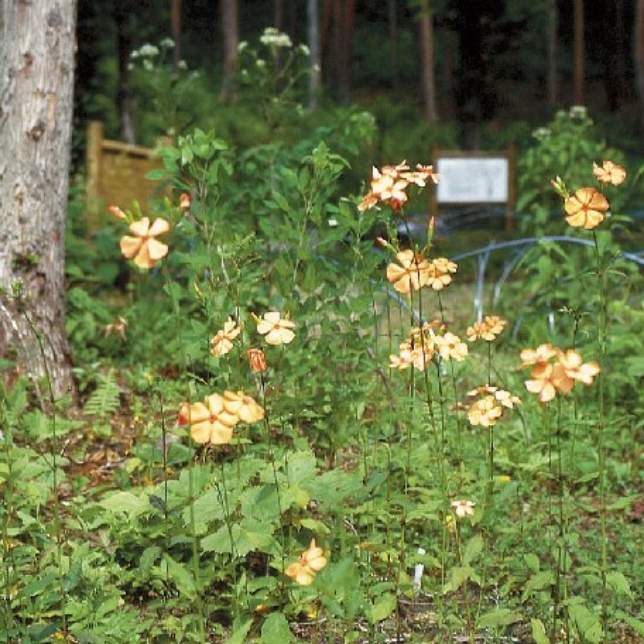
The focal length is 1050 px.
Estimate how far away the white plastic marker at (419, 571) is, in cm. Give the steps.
Edges: (421, 547), (416, 590)
Physical size across the line of sight ≈ 11.8 cm
Apparent size = √((421 − 416)² + (590 − 547)²) = 43 px
Depth = focal length × physical size ÷ apparent size = 1050 × 11.8 ÷ 43 = 288.1 cm
